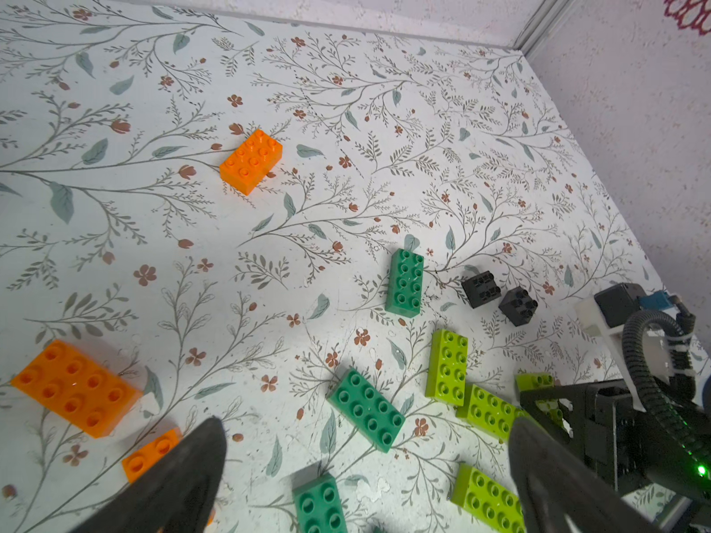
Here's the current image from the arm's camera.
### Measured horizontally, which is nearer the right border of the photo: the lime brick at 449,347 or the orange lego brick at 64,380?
the lime brick

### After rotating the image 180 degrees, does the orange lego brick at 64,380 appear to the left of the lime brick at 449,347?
no

